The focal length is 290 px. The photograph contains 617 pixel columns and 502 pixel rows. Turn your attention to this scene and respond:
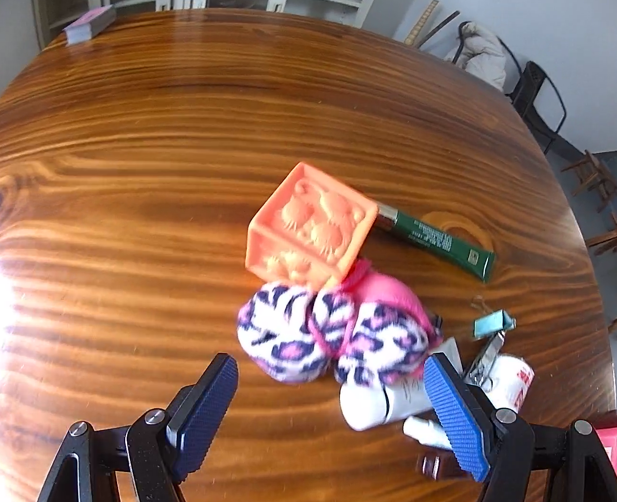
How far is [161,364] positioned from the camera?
144 mm

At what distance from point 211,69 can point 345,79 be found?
0.157m

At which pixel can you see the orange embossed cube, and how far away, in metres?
(311, 229), 0.145 metres

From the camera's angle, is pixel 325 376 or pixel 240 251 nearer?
pixel 325 376

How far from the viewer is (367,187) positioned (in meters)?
0.236

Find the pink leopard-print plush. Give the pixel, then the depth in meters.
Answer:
(325, 338), 0.123 meters

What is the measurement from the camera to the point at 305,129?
251 millimetres

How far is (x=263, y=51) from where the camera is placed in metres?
0.308

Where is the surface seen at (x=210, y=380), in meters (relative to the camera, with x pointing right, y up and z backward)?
(-0.035, -0.044, -0.092)

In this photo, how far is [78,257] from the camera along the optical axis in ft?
0.511

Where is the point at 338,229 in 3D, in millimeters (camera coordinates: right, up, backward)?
(15, 11, -147)

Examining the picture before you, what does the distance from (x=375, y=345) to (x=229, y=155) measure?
0.178 meters

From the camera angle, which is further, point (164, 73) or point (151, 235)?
point (164, 73)

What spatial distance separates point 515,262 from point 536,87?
2266 millimetres

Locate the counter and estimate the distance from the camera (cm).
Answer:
[135, 157], 20.0 cm

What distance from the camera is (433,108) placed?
1.107ft

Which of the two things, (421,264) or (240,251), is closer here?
(240,251)

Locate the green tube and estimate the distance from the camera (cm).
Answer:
(440, 243), 20.8 cm

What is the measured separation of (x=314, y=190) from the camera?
0.513 feet

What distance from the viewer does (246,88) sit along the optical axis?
263 millimetres

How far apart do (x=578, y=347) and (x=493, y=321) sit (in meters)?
0.205
